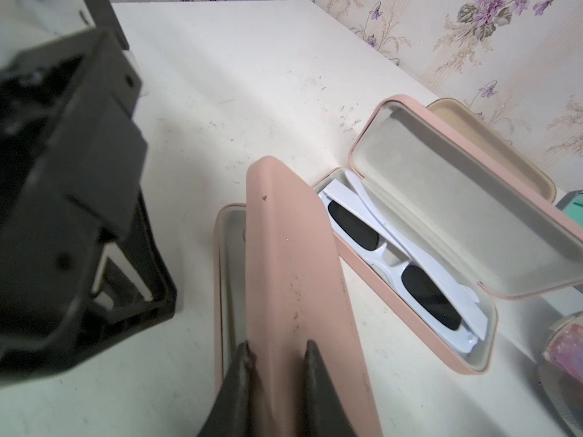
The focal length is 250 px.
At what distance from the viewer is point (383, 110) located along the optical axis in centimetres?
20.2

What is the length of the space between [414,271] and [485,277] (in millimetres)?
69

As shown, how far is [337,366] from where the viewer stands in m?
0.109

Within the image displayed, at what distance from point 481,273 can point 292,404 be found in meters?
0.210

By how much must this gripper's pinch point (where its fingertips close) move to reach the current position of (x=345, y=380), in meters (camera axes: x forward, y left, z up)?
(0.015, -0.030, -0.016)

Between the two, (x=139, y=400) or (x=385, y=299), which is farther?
(x=385, y=299)

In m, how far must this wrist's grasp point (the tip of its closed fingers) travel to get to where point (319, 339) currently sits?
0.021

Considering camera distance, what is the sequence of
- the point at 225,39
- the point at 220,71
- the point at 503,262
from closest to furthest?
the point at 503,262
the point at 220,71
the point at 225,39

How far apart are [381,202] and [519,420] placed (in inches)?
6.18

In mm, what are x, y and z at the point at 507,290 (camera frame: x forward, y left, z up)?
(206, -169, -52)

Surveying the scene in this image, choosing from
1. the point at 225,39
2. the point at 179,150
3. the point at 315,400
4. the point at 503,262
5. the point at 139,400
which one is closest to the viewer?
the point at 315,400

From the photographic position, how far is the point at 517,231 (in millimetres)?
187

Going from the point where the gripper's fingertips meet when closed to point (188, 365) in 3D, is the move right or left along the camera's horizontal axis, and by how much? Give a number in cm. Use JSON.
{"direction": "left", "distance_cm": 4.0}

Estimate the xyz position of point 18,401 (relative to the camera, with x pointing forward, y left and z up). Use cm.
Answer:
(8.4, 10.2, -6.4)

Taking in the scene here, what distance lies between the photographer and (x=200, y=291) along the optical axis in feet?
0.415

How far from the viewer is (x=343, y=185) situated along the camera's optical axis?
0.689 feet

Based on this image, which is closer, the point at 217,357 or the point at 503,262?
the point at 217,357

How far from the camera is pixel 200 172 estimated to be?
0.174 meters

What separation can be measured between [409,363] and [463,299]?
0.217 ft

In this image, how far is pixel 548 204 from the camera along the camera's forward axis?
17.3 centimetres

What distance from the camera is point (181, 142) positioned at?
18.2 centimetres

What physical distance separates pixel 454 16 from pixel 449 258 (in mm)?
428

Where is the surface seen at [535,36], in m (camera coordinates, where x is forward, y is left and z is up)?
(0.389, -0.359, 0.251)

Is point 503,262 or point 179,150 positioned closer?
point 179,150

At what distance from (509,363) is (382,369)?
0.105 metres

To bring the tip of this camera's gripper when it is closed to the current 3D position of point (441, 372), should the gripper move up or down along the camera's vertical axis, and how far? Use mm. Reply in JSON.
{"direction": "down", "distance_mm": 42}

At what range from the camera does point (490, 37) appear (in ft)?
1.358
